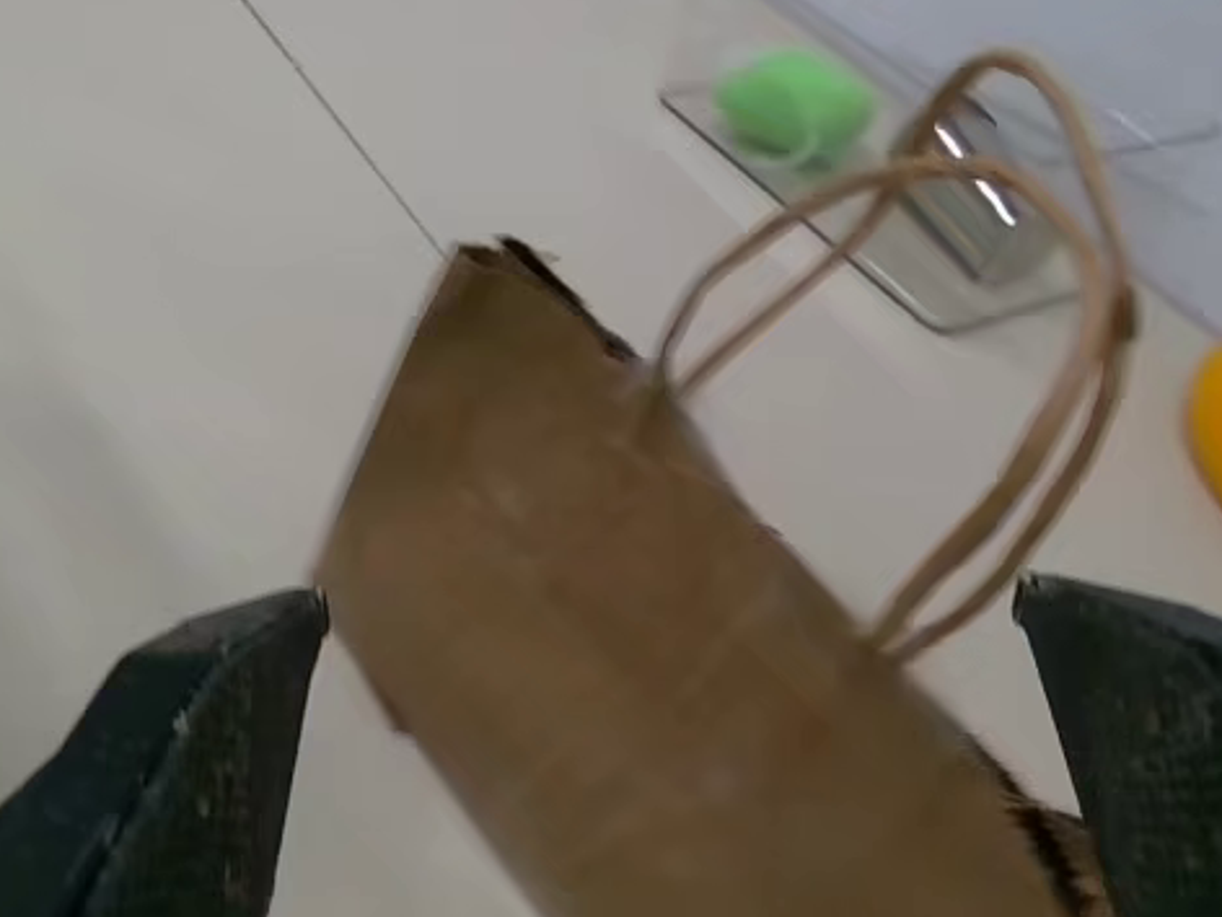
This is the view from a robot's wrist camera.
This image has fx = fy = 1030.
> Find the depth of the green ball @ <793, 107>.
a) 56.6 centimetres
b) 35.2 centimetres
a
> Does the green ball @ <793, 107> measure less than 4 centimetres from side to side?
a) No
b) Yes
a
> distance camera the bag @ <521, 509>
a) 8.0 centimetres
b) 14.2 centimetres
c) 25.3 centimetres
c
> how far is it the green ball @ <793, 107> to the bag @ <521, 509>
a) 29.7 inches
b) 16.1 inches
b
